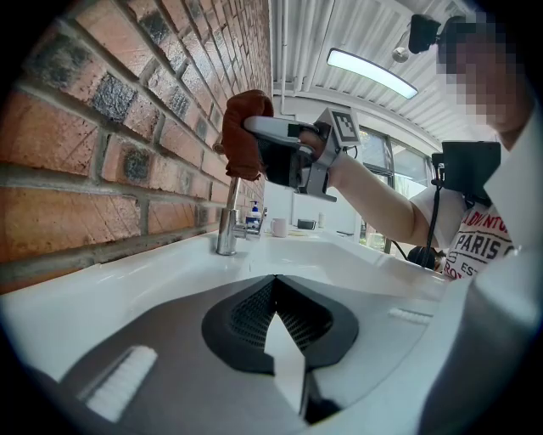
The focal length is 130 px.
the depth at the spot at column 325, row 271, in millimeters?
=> It's 498 millimeters away.
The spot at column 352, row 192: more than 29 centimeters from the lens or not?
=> No
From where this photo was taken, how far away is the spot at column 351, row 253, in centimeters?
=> Estimated at 41.4 centimeters.
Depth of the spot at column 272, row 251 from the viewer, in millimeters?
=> About 549 millimeters from the camera.
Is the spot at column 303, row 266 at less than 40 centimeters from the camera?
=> No
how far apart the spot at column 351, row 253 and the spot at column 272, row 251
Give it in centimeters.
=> 31.8 centimeters or so.
